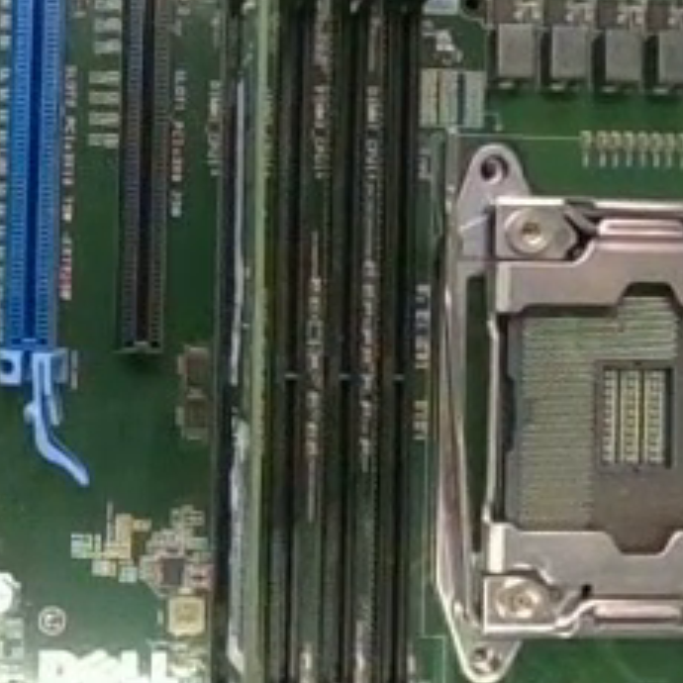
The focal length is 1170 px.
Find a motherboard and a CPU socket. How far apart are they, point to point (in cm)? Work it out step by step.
Motherboard: at (340, 176), depth ≈ 22.4 cm
CPU socket: at (642, 482), depth ≈ 22.4 cm
Gap across the image ≈ 8.3 cm
Depth gap = 22.4 - 22.4 = 0.0 cm
Distance = √(gap across the image² + depth gap²) = √(8.3² + 0.0²) = 8.3 cm
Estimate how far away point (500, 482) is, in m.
0.223
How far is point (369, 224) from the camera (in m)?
0.224
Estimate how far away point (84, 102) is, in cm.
22.3
